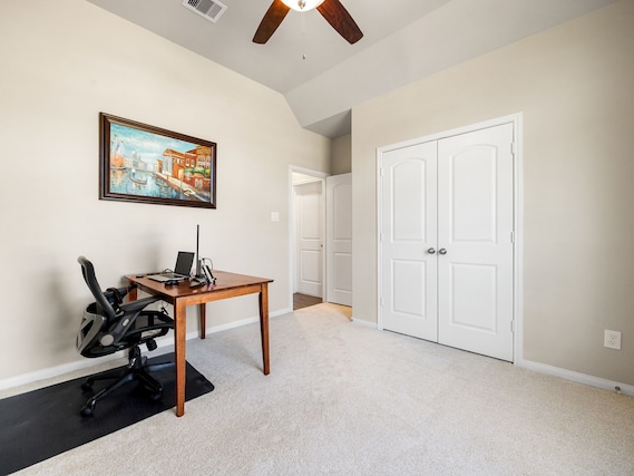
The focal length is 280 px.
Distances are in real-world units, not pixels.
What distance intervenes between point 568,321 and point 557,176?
113 centimetres

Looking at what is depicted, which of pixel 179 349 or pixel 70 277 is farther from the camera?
pixel 70 277

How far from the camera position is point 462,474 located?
1298 mm

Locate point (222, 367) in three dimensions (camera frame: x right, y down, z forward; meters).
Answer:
(-0.80, 1.10, 2.36)

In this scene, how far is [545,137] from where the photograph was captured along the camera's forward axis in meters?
2.25

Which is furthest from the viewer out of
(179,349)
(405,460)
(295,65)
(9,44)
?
(295,65)

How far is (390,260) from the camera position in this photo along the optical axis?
10.6 feet

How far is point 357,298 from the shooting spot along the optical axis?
11.6ft

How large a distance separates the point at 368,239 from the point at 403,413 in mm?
1998

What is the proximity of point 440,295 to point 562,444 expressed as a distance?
145 cm

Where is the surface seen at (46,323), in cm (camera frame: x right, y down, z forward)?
(-214, 68, 219)

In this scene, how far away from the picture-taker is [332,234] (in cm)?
452

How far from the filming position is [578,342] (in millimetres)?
2131

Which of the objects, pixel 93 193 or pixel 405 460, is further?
pixel 93 193

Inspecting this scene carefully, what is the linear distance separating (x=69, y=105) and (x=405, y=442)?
342 centimetres

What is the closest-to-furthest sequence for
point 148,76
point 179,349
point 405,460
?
point 405,460 → point 179,349 → point 148,76

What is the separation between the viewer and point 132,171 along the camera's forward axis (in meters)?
2.59

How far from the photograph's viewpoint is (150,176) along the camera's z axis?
2.72m

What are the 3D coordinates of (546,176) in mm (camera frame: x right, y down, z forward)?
(1840, -491, 2244)

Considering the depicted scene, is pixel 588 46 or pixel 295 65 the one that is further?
pixel 295 65

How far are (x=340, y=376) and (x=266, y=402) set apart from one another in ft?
2.03

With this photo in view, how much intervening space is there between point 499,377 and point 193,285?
246cm

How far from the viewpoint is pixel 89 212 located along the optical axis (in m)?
2.37
